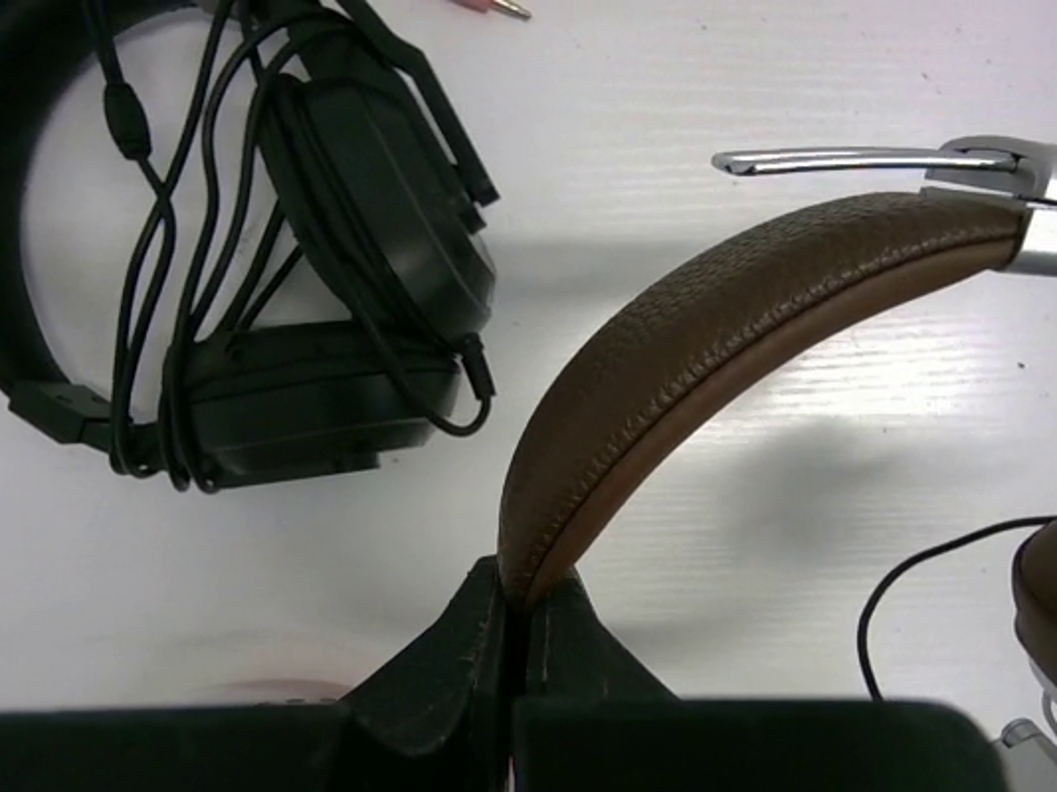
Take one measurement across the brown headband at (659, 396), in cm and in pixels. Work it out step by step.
True size ≈ 7.6 cm
Edges: (500, 512), (940, 194)
Apparent size = sqrt((940 - 500)^2 + (512 - 194)^2) = 543 px
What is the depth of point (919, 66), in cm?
27.8
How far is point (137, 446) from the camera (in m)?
0.24
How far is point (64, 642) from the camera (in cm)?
29.7
